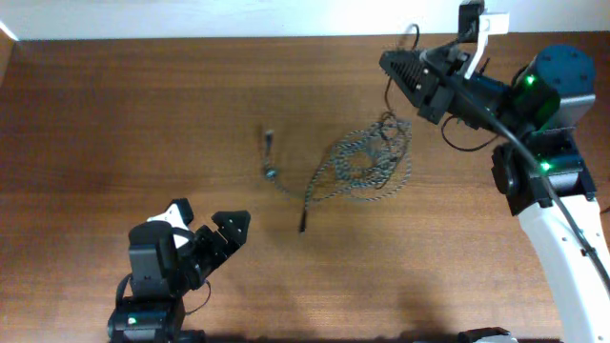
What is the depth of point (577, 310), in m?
0.417
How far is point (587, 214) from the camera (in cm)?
44.0
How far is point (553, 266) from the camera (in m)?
0.447
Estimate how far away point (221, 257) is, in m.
0.674
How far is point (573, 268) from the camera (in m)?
0.422
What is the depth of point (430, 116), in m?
0.514
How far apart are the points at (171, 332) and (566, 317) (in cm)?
44.9
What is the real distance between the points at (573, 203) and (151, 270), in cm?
50.1
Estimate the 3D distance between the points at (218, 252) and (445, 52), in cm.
43.0
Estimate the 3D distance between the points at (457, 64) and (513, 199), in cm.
17.0
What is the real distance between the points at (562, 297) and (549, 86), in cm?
21.1
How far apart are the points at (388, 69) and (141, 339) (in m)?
0.452
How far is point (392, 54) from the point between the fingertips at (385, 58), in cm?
1.5
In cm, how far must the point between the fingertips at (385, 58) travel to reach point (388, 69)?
1.7
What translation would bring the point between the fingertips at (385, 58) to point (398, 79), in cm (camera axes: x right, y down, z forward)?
1.5, 2.9, -1.1
